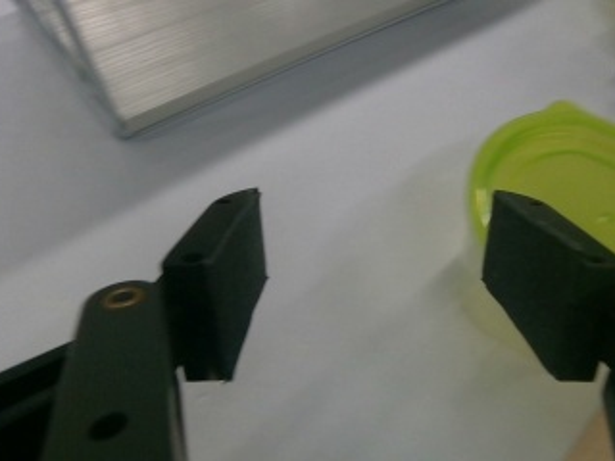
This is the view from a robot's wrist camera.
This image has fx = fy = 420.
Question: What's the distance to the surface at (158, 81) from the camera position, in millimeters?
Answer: 242 millimeters.

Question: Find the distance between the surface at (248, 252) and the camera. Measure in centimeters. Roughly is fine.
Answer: 10 centimeters.

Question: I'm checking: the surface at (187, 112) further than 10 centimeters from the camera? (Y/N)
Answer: Y.

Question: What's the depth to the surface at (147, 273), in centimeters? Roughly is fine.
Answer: 19 centimeters.

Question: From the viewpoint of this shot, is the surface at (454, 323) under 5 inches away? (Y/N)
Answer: N.

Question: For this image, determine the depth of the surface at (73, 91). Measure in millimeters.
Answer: 257 millimeters.

